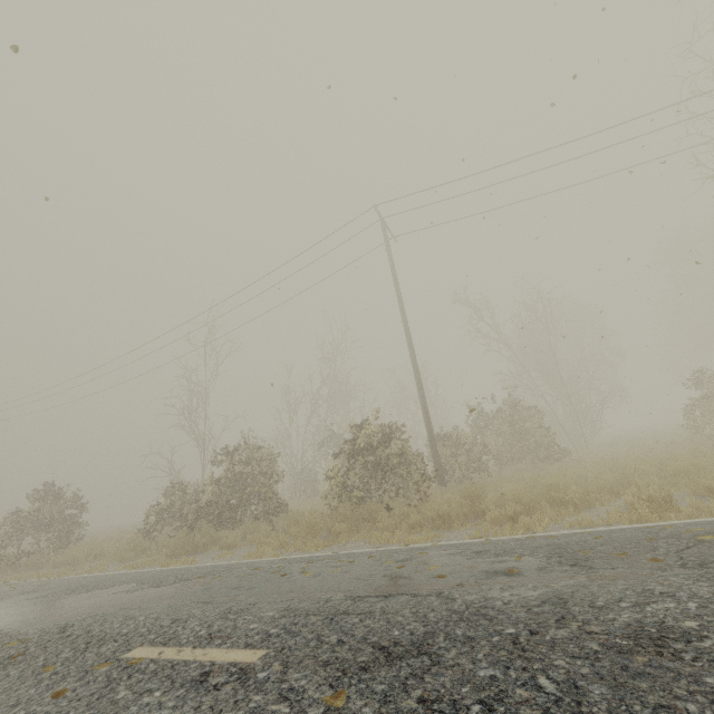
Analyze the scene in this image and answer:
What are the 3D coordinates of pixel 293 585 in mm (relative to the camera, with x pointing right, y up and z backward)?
(-792, -2868, -4488)

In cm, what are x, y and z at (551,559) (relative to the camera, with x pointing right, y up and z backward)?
(206, -214, -377)

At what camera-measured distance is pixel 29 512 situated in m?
14.7

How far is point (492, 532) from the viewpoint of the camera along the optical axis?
642 cm

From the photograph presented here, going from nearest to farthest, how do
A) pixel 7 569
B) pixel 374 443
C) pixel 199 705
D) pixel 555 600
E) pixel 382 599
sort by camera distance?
1. pixel 199 705
2. pixel 555 600
3. pixel 382 599
4. pixel 374 443
5. pixel 7 569

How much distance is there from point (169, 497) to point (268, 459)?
5293 millimetres

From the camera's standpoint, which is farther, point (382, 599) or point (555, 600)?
point (382, 599)

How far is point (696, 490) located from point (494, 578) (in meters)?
5.58

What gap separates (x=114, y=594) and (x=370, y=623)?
5.29 m

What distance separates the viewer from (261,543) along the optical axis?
9102 mm

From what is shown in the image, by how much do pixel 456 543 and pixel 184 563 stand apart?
6617 millimetres

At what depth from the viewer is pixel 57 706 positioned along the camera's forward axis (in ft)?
8.29

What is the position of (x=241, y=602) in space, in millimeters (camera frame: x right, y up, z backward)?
(-1329, -2832, -4109)

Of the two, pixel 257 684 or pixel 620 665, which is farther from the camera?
pixel 257 684

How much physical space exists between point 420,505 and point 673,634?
7.77m

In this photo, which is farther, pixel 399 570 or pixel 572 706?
pixel 399 570

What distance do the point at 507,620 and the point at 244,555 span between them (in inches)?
286

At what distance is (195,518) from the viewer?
12.5 meters

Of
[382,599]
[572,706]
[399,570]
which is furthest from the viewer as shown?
[399,570]

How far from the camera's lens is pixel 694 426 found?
45.1 ft

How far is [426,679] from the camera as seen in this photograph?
205cm

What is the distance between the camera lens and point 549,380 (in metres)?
20.8
